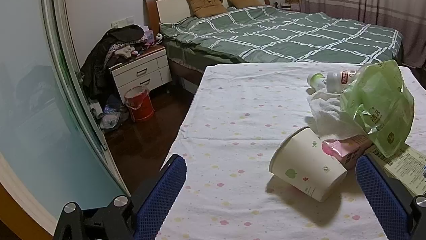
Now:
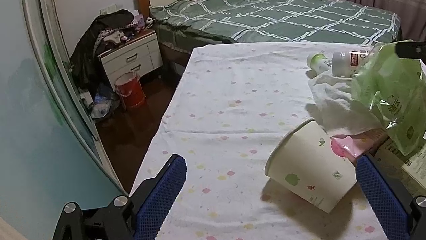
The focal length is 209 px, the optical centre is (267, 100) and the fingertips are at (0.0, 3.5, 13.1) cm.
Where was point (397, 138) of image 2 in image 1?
[378, 142]
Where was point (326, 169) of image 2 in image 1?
[317, 165]
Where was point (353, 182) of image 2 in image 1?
[338, 175]
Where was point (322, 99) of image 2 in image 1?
[316, 111]
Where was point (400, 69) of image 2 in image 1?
[383, 85]
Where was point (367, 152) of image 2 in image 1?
[354, 154]
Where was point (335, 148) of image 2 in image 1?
[325, 149]
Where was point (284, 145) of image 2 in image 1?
[284, 147]
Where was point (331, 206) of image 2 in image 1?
[321, 195]
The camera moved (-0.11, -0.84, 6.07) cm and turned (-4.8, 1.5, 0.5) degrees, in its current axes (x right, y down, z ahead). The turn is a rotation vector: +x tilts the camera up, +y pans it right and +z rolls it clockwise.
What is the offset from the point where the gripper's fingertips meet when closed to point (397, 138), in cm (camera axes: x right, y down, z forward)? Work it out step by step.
In image 1: (378, 142)
Lens distortion: too large to triangulate
Depth by eye ≈ 19.9 cm
Right of the camera ≈ 14.6 cm
Down from the camera ≈ 4.3 cm
Offset = (right, down, depth) - fingertips = (14.6, 4.3, 19.9) - (0.0, 3.5, 13.1) = (14.6, 0.8, 6.8) cm
Would closing now pinch that exact spot? no
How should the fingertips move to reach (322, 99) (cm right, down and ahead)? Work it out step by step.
In image 1: (316, 111)
Lens distortion: small
With the camera's turn undone = (316, 111) rotated by (4.8, -1.5, -0.5) degrees = (310, 93)
Disparity in x = 310 - 322 = -12 px
Pixels from centre = 310 - 267 = 43 px
Depth = (focal length · move right - pixels from centre · move ahead) / disparity = (209 · (-0.11) - 43 · 6.07) / (-12) = (-22.99 - 261.01) / (-12) = -284 / (-12) = 23.7 cm
Right of the camera = (x - centre x) · depth / focal length = (322 - 267) · 23.7 / 209 = 6.2 cm
Down from the camera = (y - centre y) · depth / focal length = (99 - 100) · 23.7 / 209 = -0.1 cm
Offset = (right, down, depth) - fingertips = (6.2, -0.1, 23.7) - (0.0, 3.5, 13.1) = (6.2, -3.6, 10.6) cm
Would closing now pinch that exact spot? no
